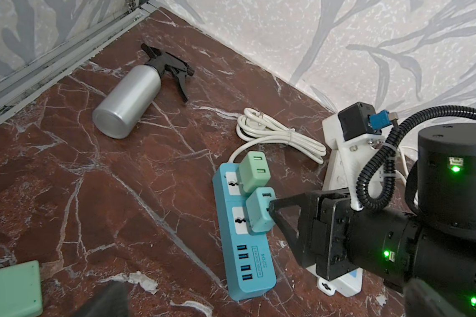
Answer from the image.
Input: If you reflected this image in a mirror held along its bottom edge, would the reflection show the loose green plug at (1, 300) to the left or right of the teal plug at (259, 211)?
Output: Left
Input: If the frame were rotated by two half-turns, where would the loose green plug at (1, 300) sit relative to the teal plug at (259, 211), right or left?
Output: Left
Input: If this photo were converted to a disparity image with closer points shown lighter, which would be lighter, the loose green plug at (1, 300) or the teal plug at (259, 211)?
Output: The loose green plug
